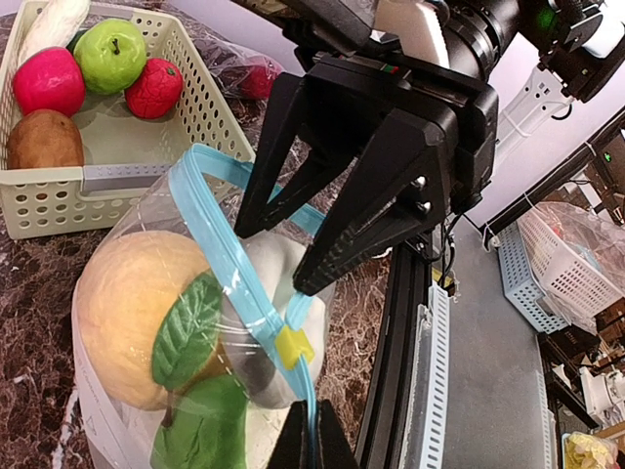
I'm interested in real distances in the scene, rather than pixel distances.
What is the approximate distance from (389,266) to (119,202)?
0.344 meters

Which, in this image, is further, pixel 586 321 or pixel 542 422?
pixel 586 321

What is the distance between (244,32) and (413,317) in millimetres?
658

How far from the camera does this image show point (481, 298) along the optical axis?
568 millimetres

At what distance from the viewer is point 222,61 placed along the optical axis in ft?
1.267

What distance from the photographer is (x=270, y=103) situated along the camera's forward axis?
14.4 cm

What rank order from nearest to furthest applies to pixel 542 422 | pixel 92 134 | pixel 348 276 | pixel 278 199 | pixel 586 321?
pixel 278 199, pixel 92 134, pixel 348 276, pixel 542 422, pixel 586 321

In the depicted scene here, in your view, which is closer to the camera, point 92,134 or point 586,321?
point 92,134

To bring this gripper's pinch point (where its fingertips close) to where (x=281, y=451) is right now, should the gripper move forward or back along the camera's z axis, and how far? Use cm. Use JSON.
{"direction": "back", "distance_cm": 2.8}

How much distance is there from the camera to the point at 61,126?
204 millimetres

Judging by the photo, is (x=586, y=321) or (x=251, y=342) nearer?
(x=251, y=342)

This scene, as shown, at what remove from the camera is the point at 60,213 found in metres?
0.195

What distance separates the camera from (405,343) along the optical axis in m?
0.375

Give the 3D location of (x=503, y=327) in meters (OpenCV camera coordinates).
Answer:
(0.388, 0.179, 0.558)

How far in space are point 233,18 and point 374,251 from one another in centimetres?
71.0

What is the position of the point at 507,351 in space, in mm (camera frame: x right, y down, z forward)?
(376, 213, 518)

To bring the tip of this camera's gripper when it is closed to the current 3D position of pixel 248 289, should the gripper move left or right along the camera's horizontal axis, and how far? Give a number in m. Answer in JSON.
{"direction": "left", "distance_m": 0.021}

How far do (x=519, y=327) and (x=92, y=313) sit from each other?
0.760m

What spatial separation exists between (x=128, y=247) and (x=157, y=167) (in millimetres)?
110

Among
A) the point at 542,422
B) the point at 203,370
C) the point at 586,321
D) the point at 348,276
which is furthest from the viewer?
the point at 586,321

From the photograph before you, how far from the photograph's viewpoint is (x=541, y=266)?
1.933ft

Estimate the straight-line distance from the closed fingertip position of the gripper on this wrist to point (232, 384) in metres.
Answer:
0.029

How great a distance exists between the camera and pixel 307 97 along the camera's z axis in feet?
0.463

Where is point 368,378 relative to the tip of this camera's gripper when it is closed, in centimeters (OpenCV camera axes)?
(6.3, 9.0, 22.2)

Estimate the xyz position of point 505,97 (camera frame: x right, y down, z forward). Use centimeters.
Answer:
(42.2, -29.1, 57.4)

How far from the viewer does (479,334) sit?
0.487 m

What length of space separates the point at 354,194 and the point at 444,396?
1.173ft
